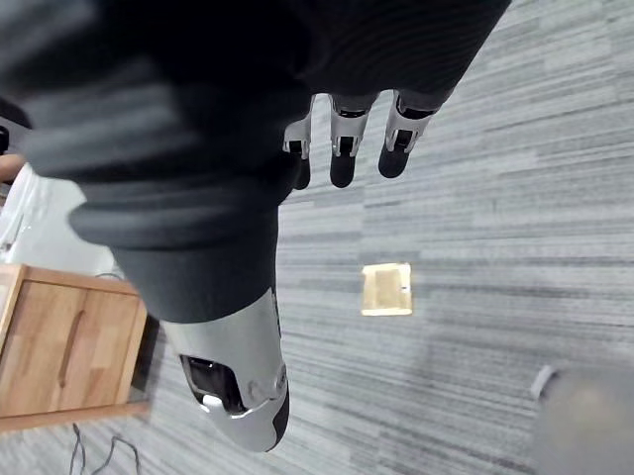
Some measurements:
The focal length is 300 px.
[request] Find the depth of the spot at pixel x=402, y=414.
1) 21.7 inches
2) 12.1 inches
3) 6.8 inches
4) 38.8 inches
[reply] 1
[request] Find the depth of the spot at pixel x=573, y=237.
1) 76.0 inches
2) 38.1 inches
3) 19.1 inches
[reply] 3
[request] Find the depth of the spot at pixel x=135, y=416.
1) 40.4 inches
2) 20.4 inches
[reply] 1
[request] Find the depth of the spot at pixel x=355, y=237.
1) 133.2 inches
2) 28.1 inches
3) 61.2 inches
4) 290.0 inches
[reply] 2
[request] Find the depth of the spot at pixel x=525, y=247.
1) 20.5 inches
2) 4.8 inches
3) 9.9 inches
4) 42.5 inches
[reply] 1
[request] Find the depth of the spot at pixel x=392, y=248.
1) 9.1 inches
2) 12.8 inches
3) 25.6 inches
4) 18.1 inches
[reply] 3
